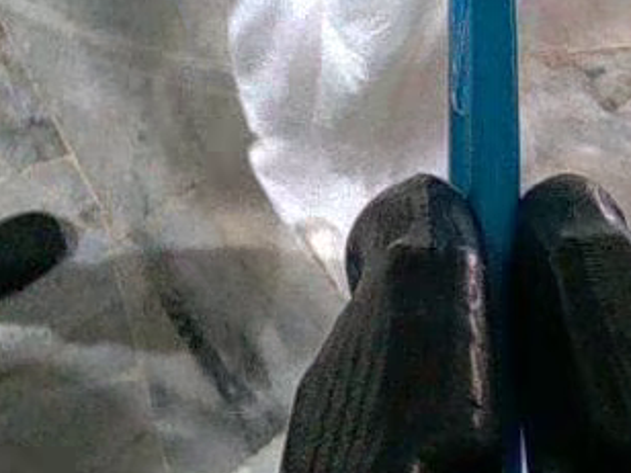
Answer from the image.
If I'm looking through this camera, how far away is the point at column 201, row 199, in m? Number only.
0.856
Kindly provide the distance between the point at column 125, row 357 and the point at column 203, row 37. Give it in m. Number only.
0.346
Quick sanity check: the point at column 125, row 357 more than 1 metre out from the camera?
no
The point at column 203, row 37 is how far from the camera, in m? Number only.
0.909
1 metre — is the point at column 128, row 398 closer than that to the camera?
yes
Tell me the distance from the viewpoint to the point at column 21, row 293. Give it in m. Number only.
0.821
